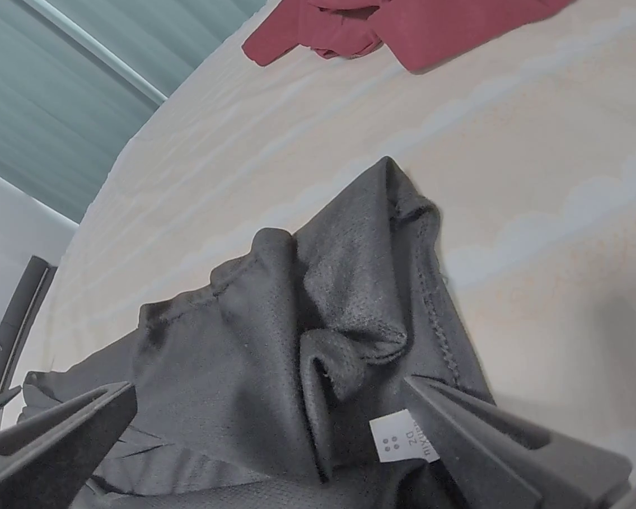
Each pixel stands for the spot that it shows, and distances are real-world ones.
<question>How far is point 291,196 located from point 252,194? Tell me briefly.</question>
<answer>About 45 mm, straight-line.</answer>
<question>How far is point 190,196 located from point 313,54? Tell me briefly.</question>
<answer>About 209 mm, straight-line.</answer>
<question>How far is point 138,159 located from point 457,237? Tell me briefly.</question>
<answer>About 803 mm, straight-line.</answer>
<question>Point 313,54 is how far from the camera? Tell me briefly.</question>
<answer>About 281 mm.</answer>
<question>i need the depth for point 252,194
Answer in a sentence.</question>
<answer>I'd say 212 mm.</answer>
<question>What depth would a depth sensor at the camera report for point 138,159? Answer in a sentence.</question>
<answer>It's roughly 659 mm from the lens.</answer>
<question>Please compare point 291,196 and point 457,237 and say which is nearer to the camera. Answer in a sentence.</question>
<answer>It looks like point 457,237 is nearer.</answer>
